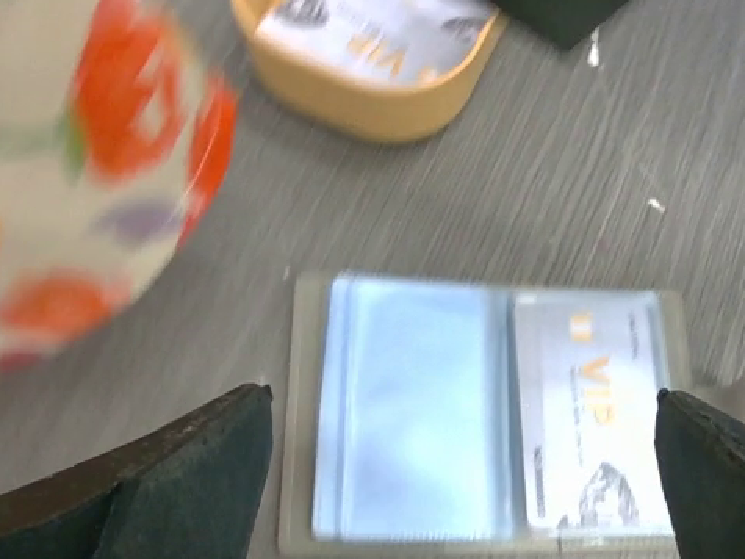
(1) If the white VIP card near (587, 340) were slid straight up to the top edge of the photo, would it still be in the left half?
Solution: no
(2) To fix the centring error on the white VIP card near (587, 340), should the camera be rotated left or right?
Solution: right
